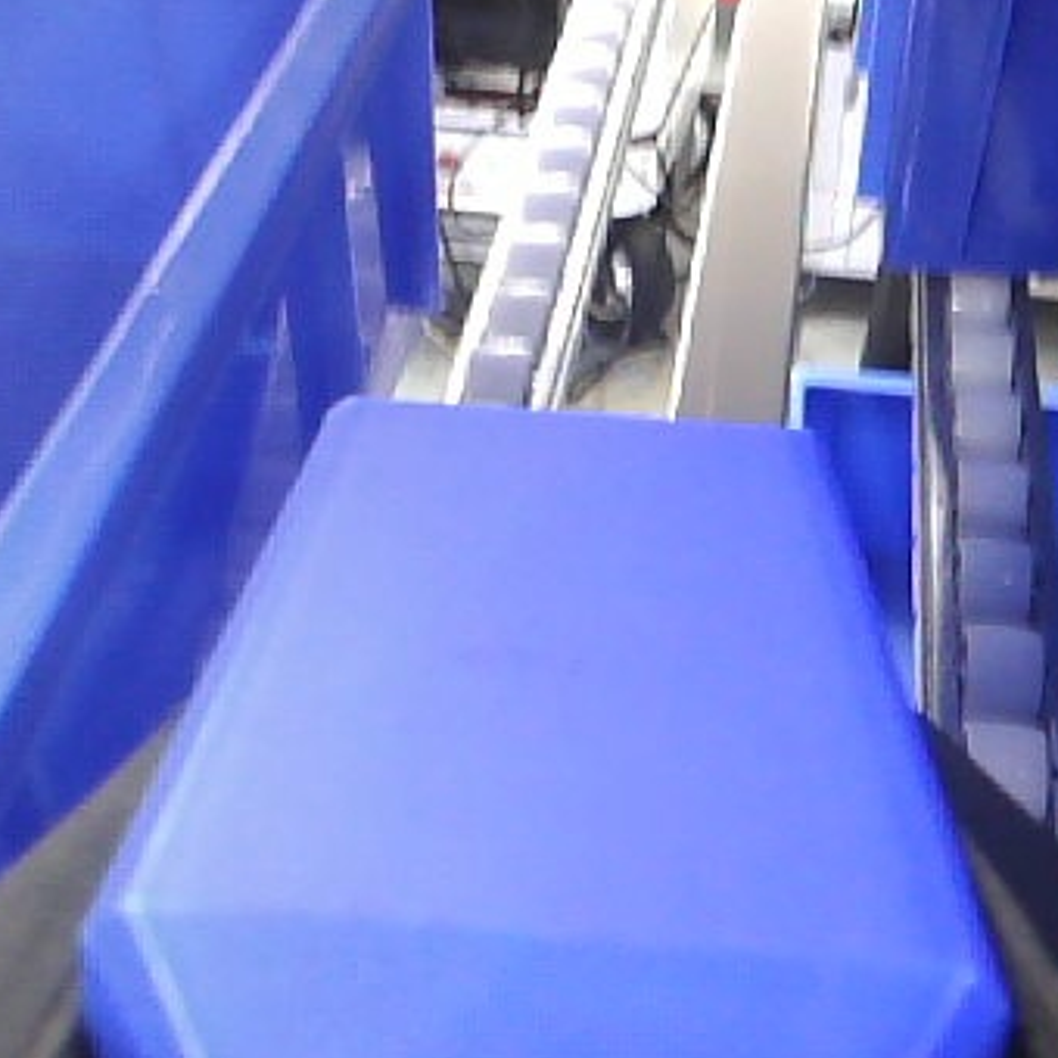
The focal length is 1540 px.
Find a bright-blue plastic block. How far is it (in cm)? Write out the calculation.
Pixel: (543, 798)
Edges: (138, 816), (947, 816)
Apparent size = 947 - 138 = 809 px
Physical size: about 4.4 cm
Distance from the camera = focal length * physical size / apparent size = 1540 * 4.4 / 809 = 8.4 cm
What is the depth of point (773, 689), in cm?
9.3
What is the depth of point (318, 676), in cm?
9.3
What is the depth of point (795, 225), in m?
0.59
